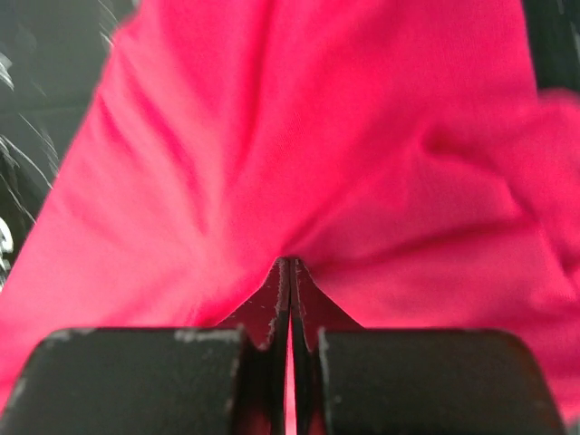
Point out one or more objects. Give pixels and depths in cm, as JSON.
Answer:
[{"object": "pink cloth", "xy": [300, 117], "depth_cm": 12.5}]

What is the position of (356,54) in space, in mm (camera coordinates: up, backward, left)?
(54, -114, -20)

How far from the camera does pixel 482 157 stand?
0.116 metres

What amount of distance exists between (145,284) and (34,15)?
123 millimetres

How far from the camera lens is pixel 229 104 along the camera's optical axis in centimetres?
13.1

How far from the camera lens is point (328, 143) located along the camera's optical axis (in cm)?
12.6

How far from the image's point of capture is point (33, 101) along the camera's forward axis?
16.0 cm

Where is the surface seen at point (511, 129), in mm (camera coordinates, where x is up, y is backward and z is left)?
(29, -111, -69)

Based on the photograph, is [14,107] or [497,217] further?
[14,107]

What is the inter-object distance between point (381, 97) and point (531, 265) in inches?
2.96

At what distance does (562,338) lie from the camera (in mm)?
123

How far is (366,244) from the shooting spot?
0.132m

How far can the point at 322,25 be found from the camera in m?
0.114

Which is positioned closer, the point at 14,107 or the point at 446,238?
the point at 446,238

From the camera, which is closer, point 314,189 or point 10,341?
point 314,189

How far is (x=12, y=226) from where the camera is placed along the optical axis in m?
0.196

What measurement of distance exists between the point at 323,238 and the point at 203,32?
0.087m

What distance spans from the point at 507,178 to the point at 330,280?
0.071m
